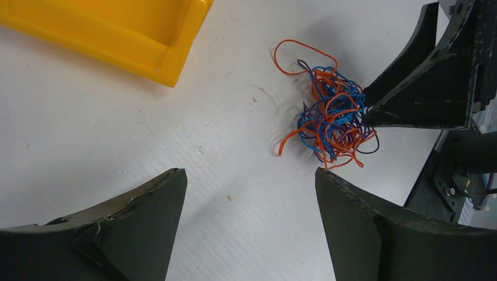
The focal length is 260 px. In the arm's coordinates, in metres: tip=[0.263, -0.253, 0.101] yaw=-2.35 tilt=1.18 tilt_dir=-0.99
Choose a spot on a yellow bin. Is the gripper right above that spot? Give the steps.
Yellow bin: at (135, 33)
Going straight down, the gripper lands at: (202, 185)
Offset right in the picture ≈ -0.068 m
Offset up in the picture ≈ 0.093 m
Picture right, in the arm's axes = (cos(yaw), sin(yaw)) = (cos(-2.35), sin(-2.35)) = (-0.703, -0.711)
Picture up, in the arm's axes = (-sin(yaw), cos(yaw)) = (0.711, -0.703)
Move = offset right × picture right + offset up × picture up = -0.068 × (-0.703, -0.711) + 0.093 × (0.711, -0.703) = (0.114, -0.017) m
New position = tip + move = (0.263, -0.253) + (0.114, -0.017) = (0.377, -0.270) m
Distance to move = √(0.114² + (-0.017)²) = 0.115 m
Lined up (within 0.02 m)? 0.115 ≥ 0.02, so no
